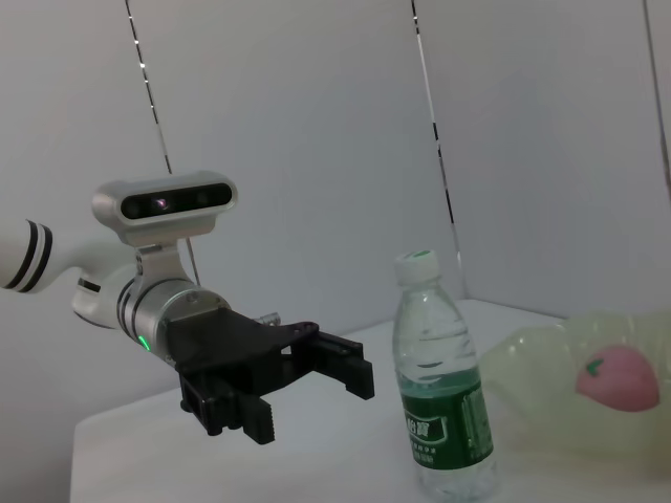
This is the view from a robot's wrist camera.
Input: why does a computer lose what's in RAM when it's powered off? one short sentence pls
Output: RAM is volatile memory, so it needs constant power to hold its data.
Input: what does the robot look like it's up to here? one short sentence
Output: It seems to be reaching toward a plastic bottle on the table, probably to grasp it.
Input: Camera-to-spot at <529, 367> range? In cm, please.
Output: 57.6 cm
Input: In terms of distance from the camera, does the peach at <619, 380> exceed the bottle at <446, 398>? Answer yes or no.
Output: Yes
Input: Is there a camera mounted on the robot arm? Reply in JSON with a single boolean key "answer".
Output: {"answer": true}
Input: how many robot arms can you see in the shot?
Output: Just one
